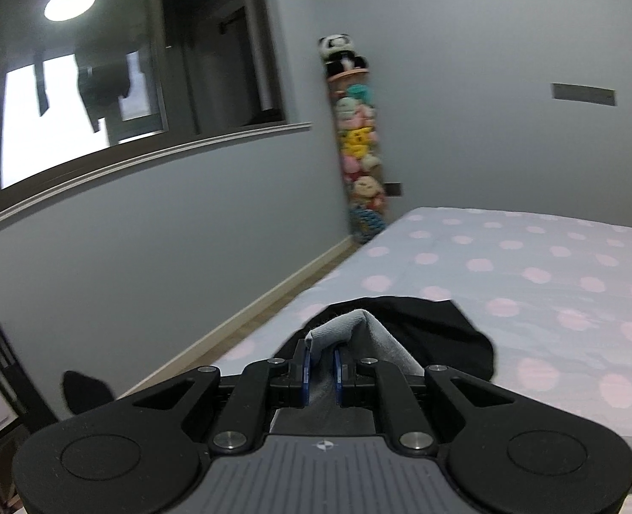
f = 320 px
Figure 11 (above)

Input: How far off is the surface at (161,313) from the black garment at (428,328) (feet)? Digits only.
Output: 3.6
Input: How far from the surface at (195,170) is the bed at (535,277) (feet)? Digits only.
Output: 4.3
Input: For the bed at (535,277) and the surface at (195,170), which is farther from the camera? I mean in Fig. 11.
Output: surface at (195,170)
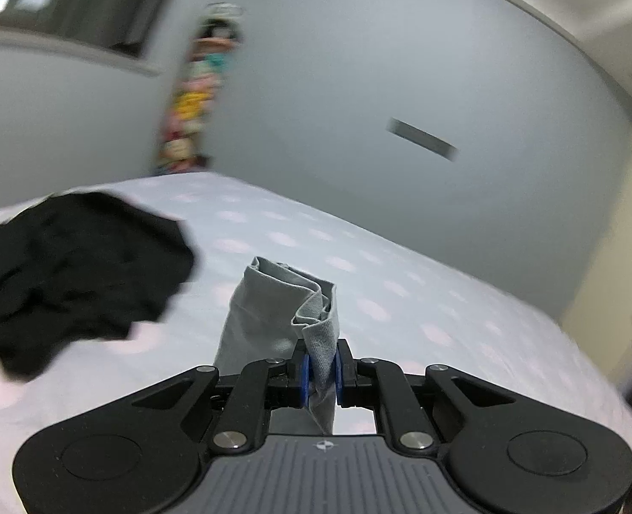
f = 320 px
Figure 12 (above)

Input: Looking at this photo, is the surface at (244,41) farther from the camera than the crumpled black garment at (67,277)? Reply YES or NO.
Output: YES
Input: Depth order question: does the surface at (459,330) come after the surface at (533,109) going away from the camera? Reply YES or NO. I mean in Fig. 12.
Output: NO
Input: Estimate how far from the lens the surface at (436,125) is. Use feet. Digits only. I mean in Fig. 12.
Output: 6.0
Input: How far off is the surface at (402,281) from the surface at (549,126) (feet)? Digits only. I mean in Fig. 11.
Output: 5.0
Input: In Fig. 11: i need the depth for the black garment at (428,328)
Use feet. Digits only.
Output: 1.6
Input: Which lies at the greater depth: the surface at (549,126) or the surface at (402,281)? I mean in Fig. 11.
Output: surface at (549,126)
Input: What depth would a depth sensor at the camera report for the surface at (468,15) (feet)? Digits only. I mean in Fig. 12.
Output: 5.1
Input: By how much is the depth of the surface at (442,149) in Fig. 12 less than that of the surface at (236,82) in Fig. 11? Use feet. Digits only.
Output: 1.7
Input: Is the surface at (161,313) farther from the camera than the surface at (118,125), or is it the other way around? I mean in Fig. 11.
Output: surface at (118,125)
